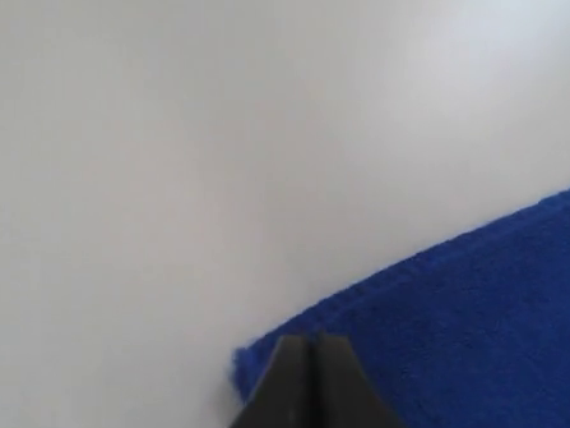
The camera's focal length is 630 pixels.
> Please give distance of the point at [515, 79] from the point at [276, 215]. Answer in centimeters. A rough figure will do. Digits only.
11
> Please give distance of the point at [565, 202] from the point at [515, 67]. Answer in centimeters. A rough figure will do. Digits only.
6
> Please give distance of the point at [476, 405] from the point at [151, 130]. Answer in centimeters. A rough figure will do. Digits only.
13
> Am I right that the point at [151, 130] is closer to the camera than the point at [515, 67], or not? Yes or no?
Yes
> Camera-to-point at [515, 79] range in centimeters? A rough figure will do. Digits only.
23
